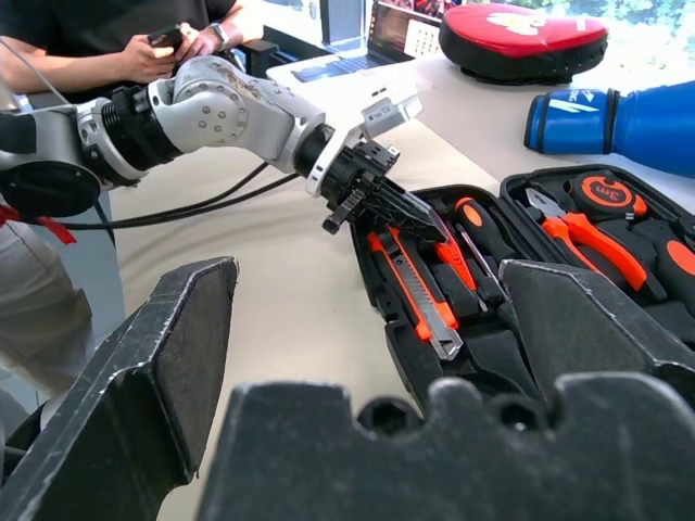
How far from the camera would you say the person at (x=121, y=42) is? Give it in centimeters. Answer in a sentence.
The z-distance from the camera to the person at (x=121, y=42) is 89.6 cm.
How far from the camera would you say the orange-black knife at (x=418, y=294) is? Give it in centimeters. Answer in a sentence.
The z-distance from the camera to the orange-black knife at (x=418, y=294) is 31.3 cm.
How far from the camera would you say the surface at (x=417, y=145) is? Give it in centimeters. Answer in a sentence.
The z-distance from the camera to the surface at (x=417, y=145) is 49.4 cm.
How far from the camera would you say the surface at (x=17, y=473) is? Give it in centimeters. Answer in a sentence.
The z-distance from the camera to the surface at (x=17, y=473) is 5.1 cm.
